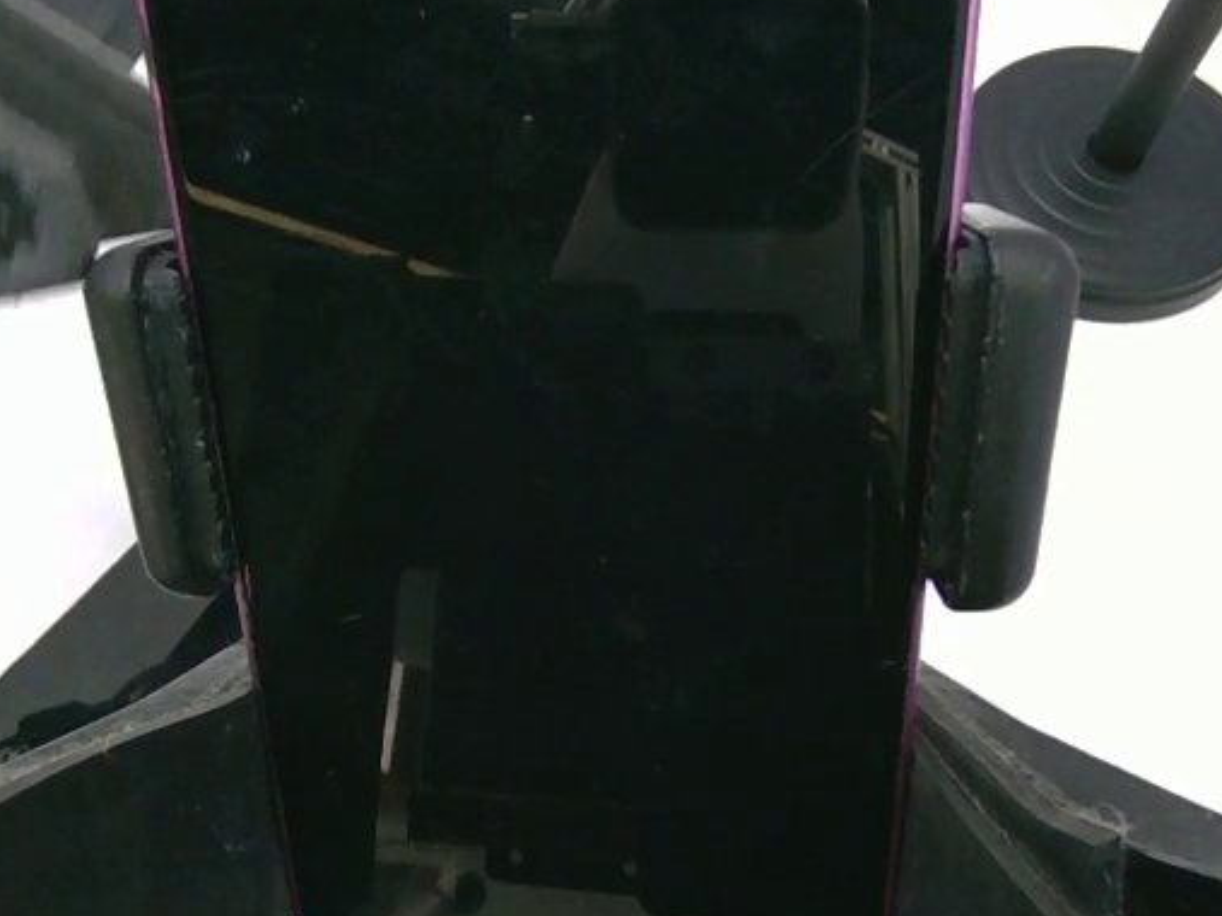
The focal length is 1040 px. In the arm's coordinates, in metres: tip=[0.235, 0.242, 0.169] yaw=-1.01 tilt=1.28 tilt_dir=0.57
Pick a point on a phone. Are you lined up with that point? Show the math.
Phone: at (565, 196)
Spot straight below the gripper: (586, 662)
Offset right in the picture ~ 0.003 m
Offset up in the picture ~ 0.015 m
Picture right, in the arm's axes = (cos(yaw), sin(yaw)) = (cos(-1.01), sin(-1.01)) = (0.532, -0.847)
Picture up, in the arm's axes = (-sin(yaw), cos(yaw)) = (0.847, 0.532)
Move = offset right * picture right + offset up * picture up = 0.003 * (0.532, -0.847) + 0.015 * (0.847, 0.532) = (0.014, 0.005) m
Target = tip + move = (0.235, 0.242) + (0.014, 0.005) = (0.249, 0.247) m
Distance to move = sqrt(0.014**2 + 0.005**2) = 0.015 m
Lined up (within 0.02 m)? 0.015 < 0.02, so yes
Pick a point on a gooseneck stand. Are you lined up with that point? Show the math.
Gooseneck stand: at (1119, 160)
Spot straight below the gripper: (586, 662)
Offset right in the picture ~ 0.173 m
Offset up in the picture ~ 0.216 m
Picture right, in the arm's axes = (cos(yaw), sin(yaw)) = (cos(-1.01), sin(-1.01)) = (0.532, -0.847)
Picture up, in the arm's axes = (-sin(yaw), cos(yaw)) = (0.847, 0.532)
Move = offset right * picture right + offset up * picture up = 0.173 * (0.532, -0.847) + 0.216 * (0.847, 0.532) = (0.275, -0.032) m
Target = tip + move = (0.235, 0.242) + (0.275, -0.032) = (0.510, 0.210) m
Distance to move = sqrt(0.275**2 + (-0.032)**2) = 0.277 m
Lined up (within 0.02 m)? 0.277 >= 0.02, so no
